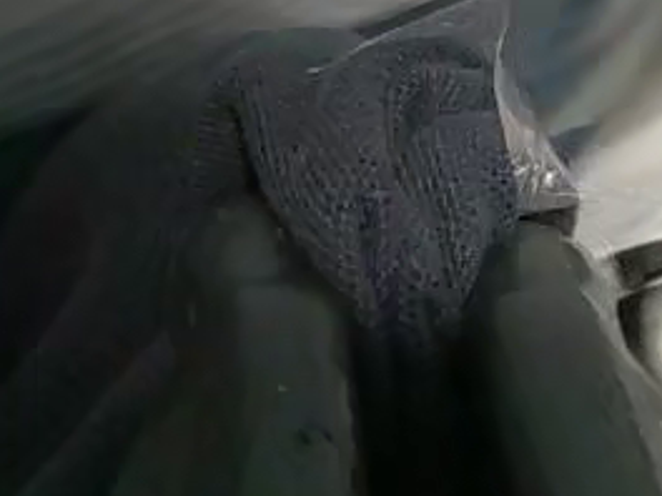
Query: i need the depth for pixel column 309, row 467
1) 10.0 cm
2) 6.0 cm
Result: 2
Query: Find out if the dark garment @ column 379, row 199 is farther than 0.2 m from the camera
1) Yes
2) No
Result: 2
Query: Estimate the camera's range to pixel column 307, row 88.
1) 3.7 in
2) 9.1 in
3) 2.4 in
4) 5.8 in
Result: 1
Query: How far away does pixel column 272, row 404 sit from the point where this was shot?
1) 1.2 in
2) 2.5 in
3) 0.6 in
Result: 2
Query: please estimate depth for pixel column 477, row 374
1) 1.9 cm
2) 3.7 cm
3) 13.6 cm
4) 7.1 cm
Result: 4
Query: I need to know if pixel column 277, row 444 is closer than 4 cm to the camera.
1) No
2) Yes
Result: 1
